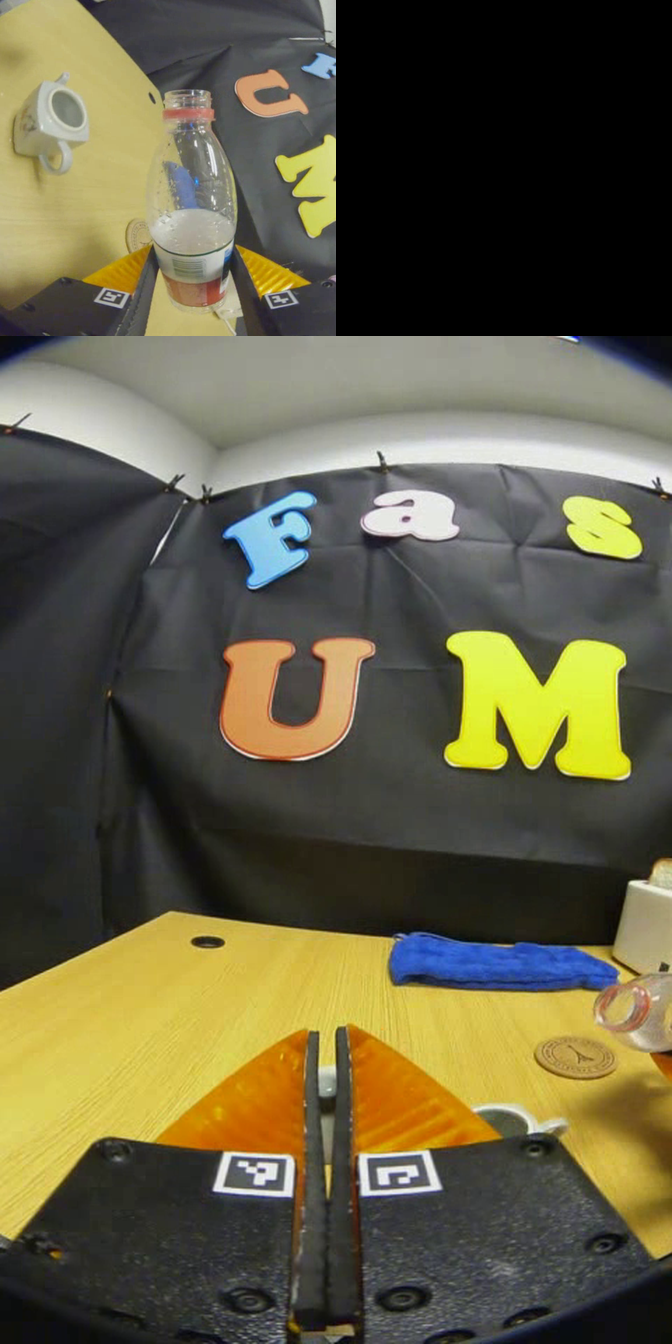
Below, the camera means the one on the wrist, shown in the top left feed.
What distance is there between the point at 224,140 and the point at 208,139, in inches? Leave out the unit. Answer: 24.6
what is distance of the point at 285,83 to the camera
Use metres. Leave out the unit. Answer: 0.708
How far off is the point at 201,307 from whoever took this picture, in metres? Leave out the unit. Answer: 0.122
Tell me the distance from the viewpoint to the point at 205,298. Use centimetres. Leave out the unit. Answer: 11.9
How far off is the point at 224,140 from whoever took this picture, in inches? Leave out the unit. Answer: 27.3
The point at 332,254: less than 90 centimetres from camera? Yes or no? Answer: Yes
